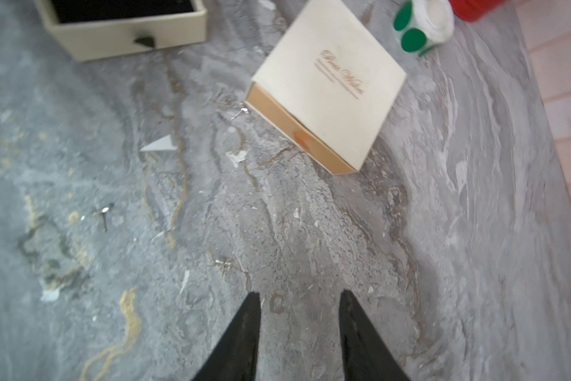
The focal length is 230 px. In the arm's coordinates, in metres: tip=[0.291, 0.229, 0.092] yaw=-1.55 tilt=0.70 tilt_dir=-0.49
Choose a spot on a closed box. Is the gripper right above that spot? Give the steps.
Closed box: at (328, 77)
Spot straight below the gripper: (261, 263)
Offset right in the picture: about 0.036 m
Offset up in the picture: about 0.123 m
Picture right, in the arm's axes = (cos(yaw), sin(yaw)) = (cos(-1.55), sin(-1.55)) = (0.021, -1.000)
Picture up, in the arm's axes = (-sin(yaw), cos(yaw)) = (1.000, 0.021)
Move = offset right * picture right + offset up * picture up = 0.036 * (0.021, -1.000) + 0.123 * (1.000, 0.021) = (0.124, -0.033) m
Target = tip + move = (0.291, 0.229) + (0.124, -0.033) = (0.415, 0.196) m
Length of the move = sqrt(0.124^2 + (-0.033)^2) = 0.128 m
Lined up (within 0.02 m)? 0.128 >= 0.02, so no
